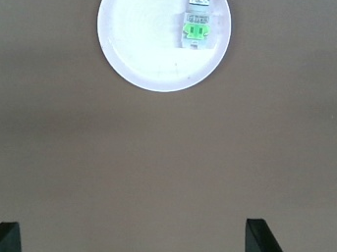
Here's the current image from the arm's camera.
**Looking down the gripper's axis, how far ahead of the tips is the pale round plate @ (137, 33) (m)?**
0.390 m

